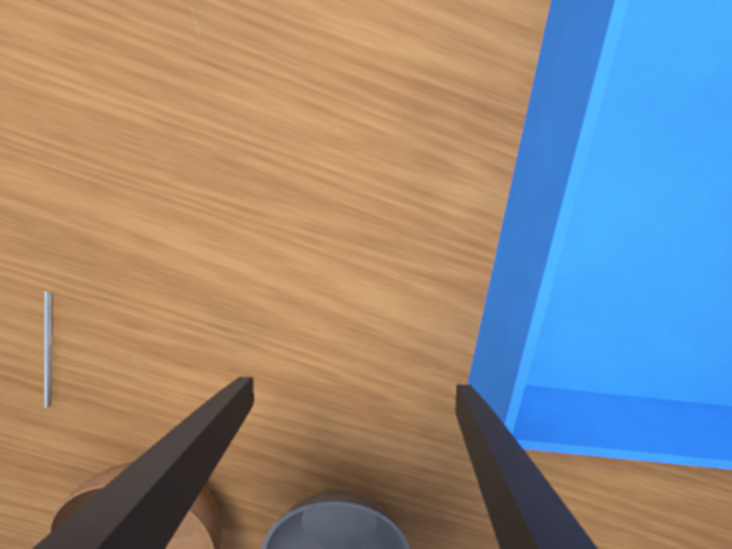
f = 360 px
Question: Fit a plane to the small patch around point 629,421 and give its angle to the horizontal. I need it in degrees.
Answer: Approx. 90 deg

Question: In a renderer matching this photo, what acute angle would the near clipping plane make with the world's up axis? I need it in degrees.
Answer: Approx. 74 deg

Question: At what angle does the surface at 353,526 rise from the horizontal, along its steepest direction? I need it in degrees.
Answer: Approx. 0 deg

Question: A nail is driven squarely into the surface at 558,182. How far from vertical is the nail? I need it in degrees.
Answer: Approx. 90 deg

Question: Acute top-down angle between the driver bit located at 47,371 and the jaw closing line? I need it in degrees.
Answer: Approx. 77 deg

